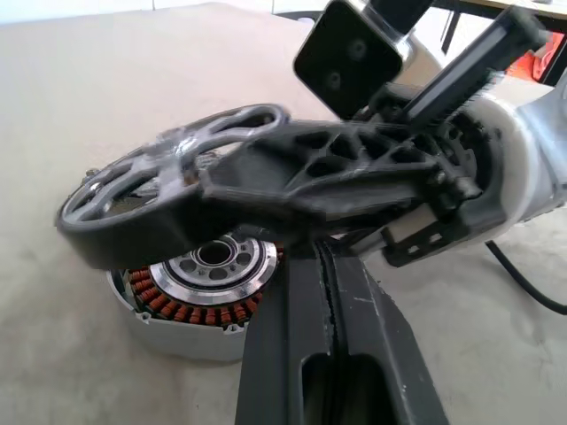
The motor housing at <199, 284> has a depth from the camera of 0.147 m.
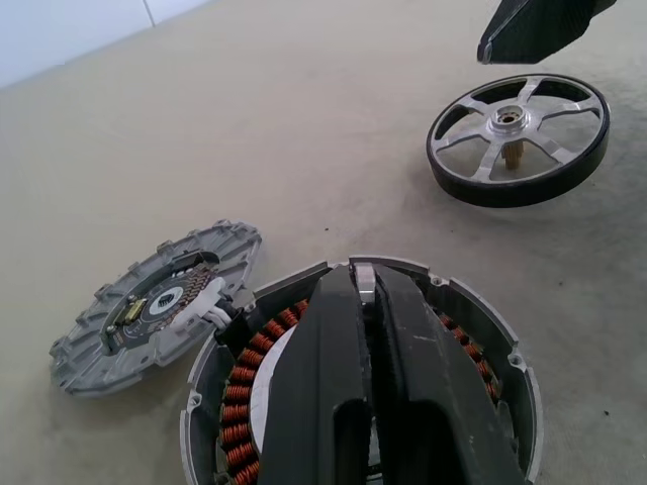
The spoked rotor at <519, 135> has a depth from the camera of 0.178 m.
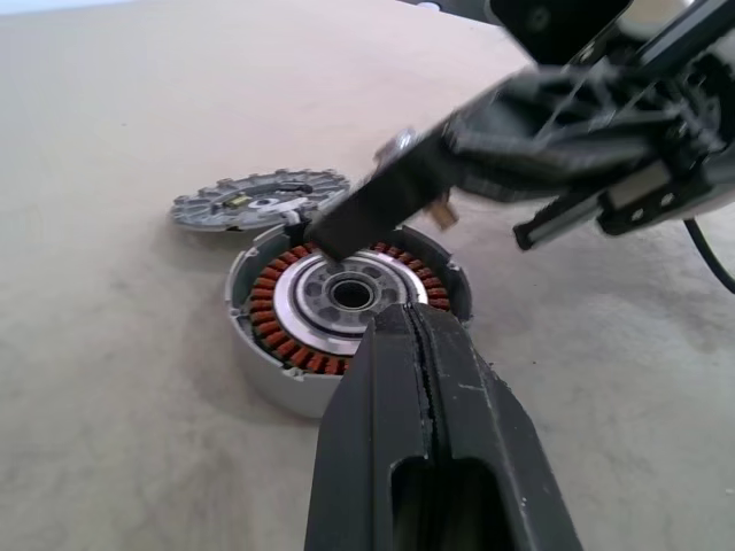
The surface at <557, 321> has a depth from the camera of 0.206 m.
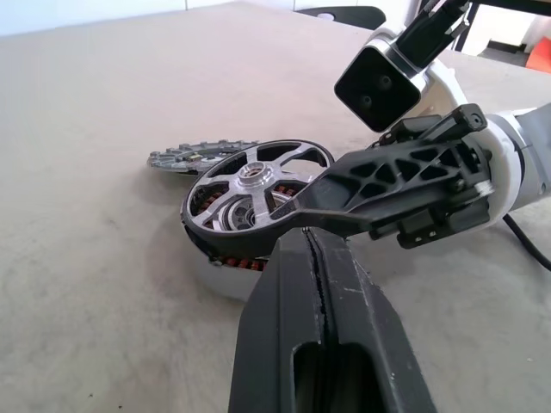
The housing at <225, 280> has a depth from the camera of 0.169 m.
